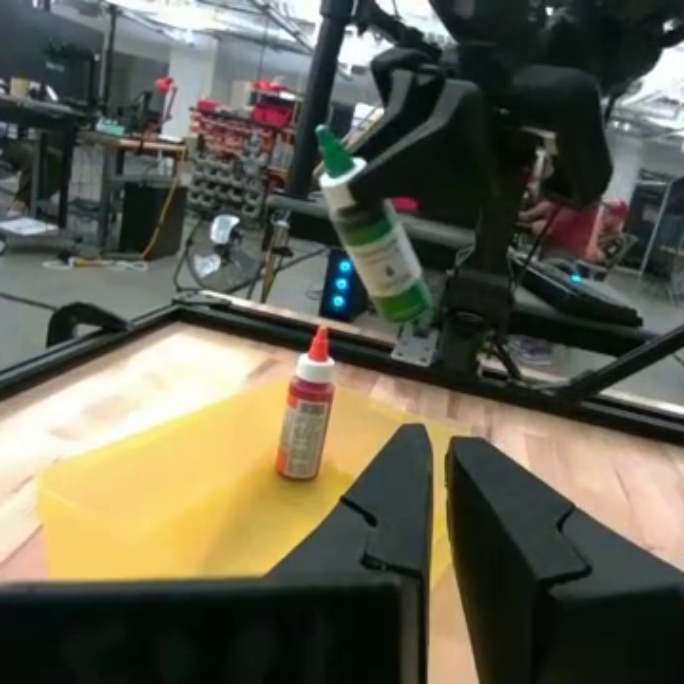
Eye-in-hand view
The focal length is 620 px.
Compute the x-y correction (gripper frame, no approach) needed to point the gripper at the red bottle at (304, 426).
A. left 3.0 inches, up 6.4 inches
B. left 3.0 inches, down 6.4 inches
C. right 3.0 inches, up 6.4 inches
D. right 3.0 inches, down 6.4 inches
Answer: B
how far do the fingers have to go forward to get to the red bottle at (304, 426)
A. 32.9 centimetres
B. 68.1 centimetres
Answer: A
